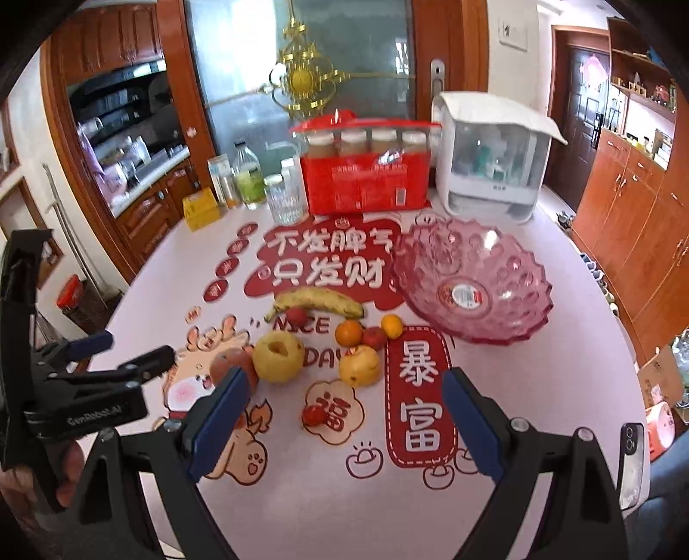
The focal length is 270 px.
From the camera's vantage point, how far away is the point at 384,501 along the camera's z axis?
235mm

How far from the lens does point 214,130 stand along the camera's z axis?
614mm

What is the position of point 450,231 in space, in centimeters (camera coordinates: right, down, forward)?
(19.8, -12.4, 45.9)

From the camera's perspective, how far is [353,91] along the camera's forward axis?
0.535 meters

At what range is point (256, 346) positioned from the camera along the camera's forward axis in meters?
0.325

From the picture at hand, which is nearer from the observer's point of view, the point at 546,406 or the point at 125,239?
the point at 546,406

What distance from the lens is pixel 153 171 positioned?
49.11 inches

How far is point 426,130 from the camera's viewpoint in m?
0.482

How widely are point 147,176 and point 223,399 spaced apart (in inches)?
72.38

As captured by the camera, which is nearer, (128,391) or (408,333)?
(128,391)

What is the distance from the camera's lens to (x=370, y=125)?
0.471 metres

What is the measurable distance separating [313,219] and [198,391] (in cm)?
45.0

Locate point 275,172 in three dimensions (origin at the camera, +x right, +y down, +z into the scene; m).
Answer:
(-0.204, -0.359, 0.687)

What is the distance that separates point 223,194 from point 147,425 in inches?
25.94

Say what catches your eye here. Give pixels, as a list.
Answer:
- pink glass bowl (473,280)

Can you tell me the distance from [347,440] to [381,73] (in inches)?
30.70

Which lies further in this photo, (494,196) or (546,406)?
(494,196)

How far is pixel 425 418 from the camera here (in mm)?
299
